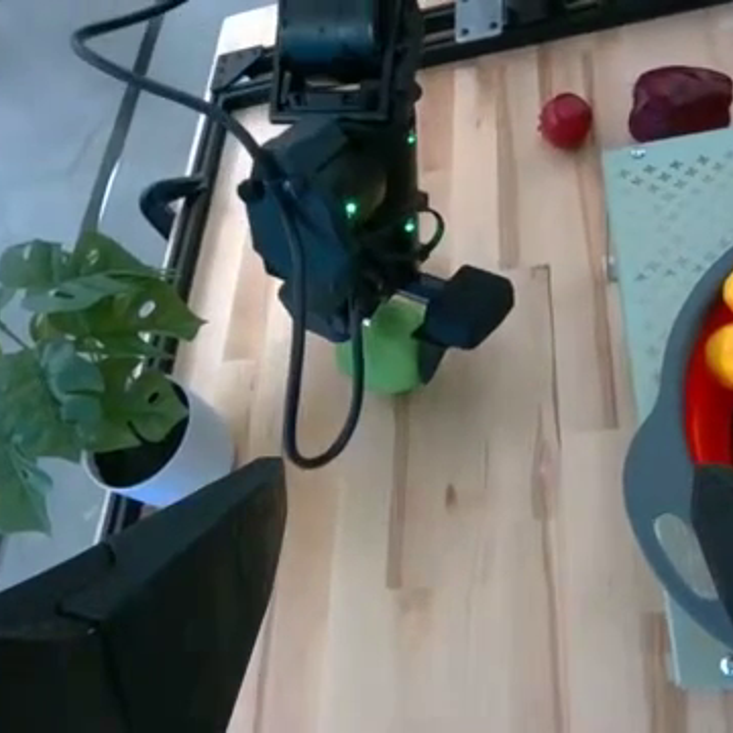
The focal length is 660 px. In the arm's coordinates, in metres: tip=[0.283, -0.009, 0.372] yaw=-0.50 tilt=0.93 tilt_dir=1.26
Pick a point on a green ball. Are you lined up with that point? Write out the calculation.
Green ball: at (389, 347)
Where the gripper would land if lowered straight down: (592, 704)
Offset right in the picture ~ -0.115 m
Offset up in the picture ~ 0.234 m
Picture right, in the arm's axes = (cos(yaw), sin(yaw)) = (cos(-0.50), sin(-0.50)) = (0.878, -0.479)
Picture up, in the arm's axes = (-sin(yaw), cos(yaw)) = (0.479, 0.878)
Move = offset right * picture right + offset up * picture up = -0.115 * (0.878, -0.479) + 0.234 * (0.479, 0.878) = (0.011, 0.261) m
Target = tip + move = (0.283, -0.009) + (0.011, 0.261) = (0.294, 0.252) m
Distance to move = sqrt(0.011**2 + 0.261**2) = 0.261 m
Lined up (within 0.02 m)? 0.261 >= 0.02, so no
